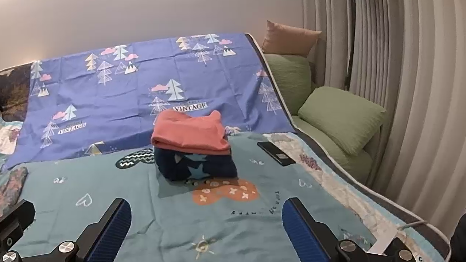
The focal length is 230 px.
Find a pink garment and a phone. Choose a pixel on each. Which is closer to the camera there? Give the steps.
Pink garment: at (178, 131), depth ≈ 52.7 cm
Phone: at (267, 146), depth ≈ 77.0 cm
Comparison: 52.7 < 77.0
Closer to the camera: pink garment
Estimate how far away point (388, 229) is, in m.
0.384
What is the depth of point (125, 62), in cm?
117.6
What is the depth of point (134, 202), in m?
0.432
